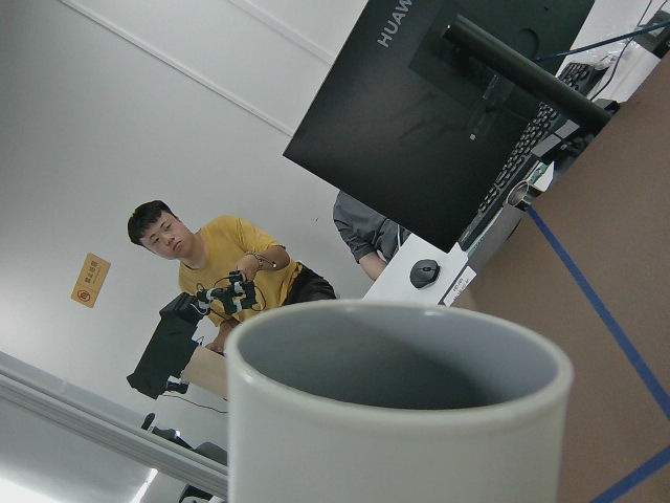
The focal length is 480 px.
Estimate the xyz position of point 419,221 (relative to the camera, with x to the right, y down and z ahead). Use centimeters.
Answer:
(13.4, -4.6, 78.3)

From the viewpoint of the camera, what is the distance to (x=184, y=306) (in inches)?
63.24

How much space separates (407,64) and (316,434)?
0.719 metres

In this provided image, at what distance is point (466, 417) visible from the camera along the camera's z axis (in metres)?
0.088

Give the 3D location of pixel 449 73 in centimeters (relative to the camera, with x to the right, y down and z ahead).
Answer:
(17.3, -26.9, 74.1)

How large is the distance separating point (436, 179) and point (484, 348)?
2.148 ft

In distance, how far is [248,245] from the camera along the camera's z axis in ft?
7.023

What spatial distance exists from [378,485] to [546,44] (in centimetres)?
83.9

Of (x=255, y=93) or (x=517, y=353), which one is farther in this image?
(x=255, y=93)

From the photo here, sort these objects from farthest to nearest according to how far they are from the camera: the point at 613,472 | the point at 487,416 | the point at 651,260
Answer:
the point at 651,260
the point at 613,472
the point at 487,416

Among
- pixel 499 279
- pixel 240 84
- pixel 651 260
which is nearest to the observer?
pixel 651 260

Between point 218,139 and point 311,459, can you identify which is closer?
point 311,459

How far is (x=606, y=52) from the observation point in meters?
0.901

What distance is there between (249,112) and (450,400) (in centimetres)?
259.5

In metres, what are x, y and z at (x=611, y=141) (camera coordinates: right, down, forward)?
(0.341, -0.134, 0.599)

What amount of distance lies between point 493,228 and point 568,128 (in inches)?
8.21

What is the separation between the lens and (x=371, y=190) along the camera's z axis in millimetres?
757

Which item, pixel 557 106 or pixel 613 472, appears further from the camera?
pixel 557 106

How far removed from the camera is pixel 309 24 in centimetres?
237.7

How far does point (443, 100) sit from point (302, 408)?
0.726 metres

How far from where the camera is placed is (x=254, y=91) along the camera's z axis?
2.529 meters

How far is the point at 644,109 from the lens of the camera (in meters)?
0.574

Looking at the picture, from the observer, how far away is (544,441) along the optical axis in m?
0.097
